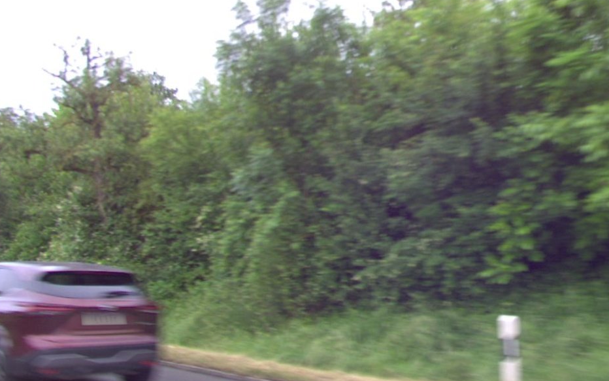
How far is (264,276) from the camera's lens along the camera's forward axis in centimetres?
1382

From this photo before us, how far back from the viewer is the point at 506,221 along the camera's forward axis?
11.2m

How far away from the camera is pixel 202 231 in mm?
19341

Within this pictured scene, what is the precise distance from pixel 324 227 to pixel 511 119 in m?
4.42

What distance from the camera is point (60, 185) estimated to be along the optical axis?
29.2 metres

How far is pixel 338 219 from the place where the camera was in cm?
1507

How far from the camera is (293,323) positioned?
42.0 ft

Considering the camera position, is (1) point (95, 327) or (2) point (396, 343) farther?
(2) point (396, 343)

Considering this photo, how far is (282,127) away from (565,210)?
6791 mm

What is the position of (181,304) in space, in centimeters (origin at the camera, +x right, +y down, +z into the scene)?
(-122, 113, 677)

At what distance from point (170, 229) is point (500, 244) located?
1201 cm

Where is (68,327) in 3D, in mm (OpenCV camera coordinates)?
(-2196, 1265, 6505)

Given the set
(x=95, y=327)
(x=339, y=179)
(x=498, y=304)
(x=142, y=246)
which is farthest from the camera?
(x=142, y=246)

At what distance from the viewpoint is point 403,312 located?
1294 centimetres

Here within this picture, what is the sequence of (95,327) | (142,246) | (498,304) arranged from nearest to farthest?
(95,327)
(498,304)
(142,246)

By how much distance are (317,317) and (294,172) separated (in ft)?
11.3

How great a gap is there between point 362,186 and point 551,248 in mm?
4301

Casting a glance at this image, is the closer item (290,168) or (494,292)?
(494,292)

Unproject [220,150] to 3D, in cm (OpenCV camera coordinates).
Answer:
(-196, -90, 1641)

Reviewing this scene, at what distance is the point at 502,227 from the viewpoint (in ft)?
41.1

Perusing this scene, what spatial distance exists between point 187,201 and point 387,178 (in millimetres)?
6672

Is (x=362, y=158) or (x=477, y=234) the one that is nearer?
(x=477, y=234)

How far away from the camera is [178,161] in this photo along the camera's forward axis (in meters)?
19.5
